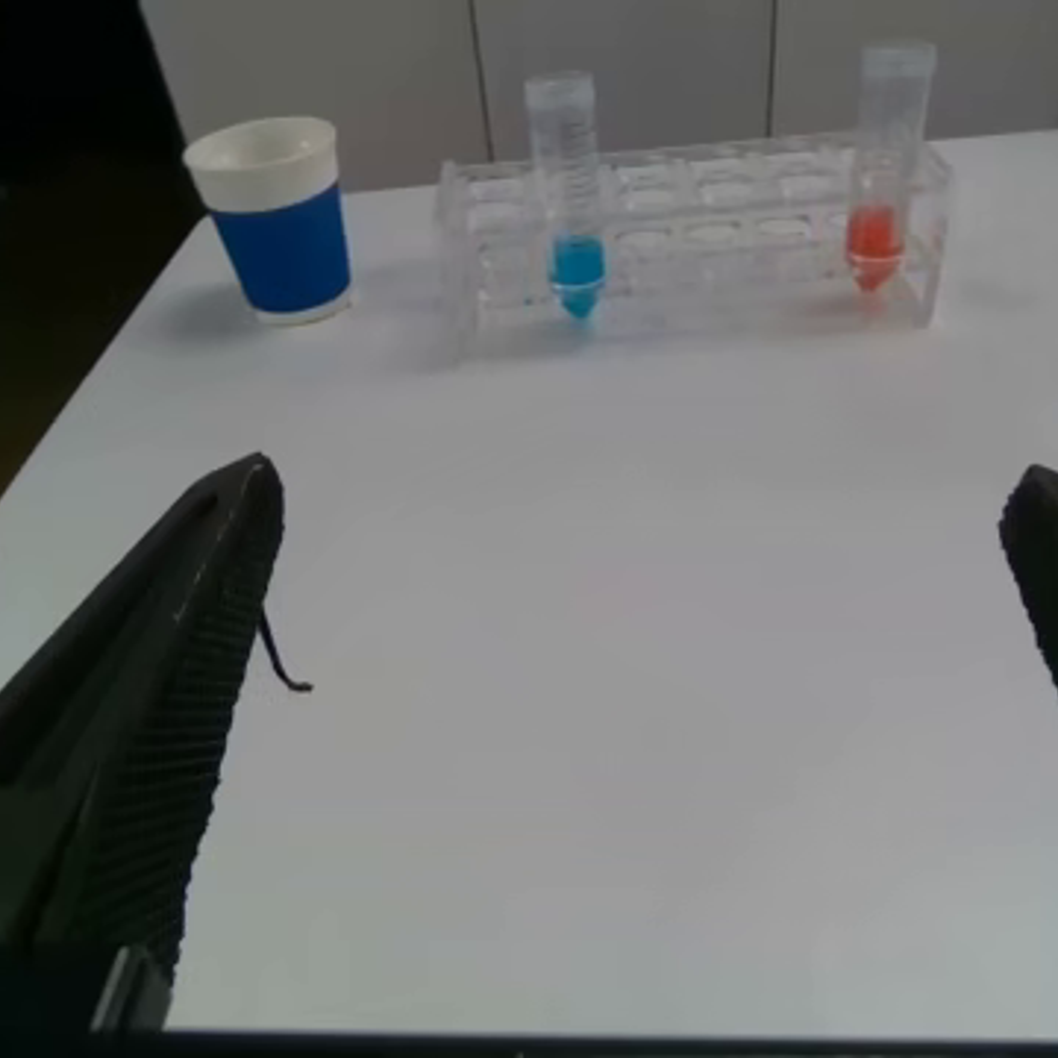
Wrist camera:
**Question:** what length is the blue-and-white paper cup at [265, 177]
**Answer:** 4.1 inches

**Question:** How wide is the blue-and-white paper cup at [265, 177], for grasping purposes?
**Answer:** 2.4 inches

**Question:** Looking at this photo, what's the depth of the blue-and-white paper cup at [265, 177]?
**Answer:** 18.4 inches

